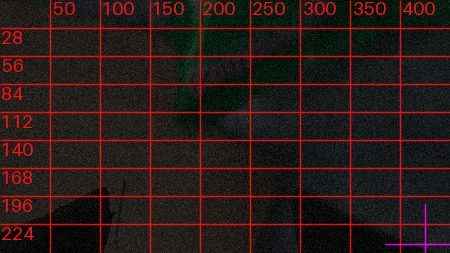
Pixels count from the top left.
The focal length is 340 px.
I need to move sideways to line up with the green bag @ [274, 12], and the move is 2.7 centimetres to the right.
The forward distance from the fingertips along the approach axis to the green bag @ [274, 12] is 3.4 centimetres.
